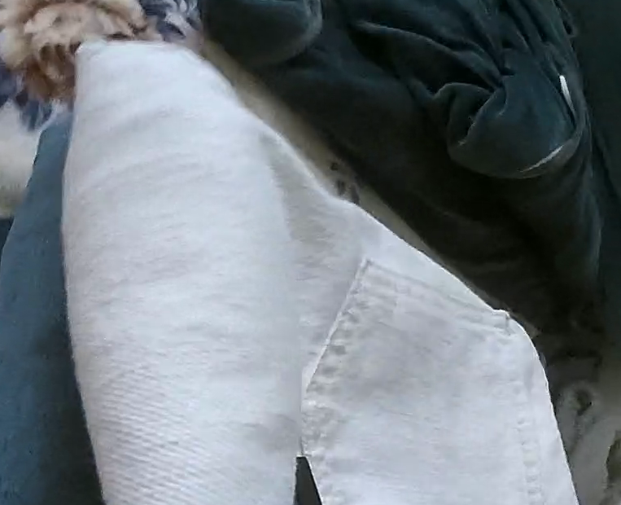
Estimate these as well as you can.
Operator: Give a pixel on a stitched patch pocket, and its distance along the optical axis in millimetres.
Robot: (420, 374), 180 mm
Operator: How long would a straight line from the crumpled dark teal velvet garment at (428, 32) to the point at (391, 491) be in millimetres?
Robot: 357 mm
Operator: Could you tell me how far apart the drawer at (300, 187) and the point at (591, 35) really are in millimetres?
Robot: no drawer visible
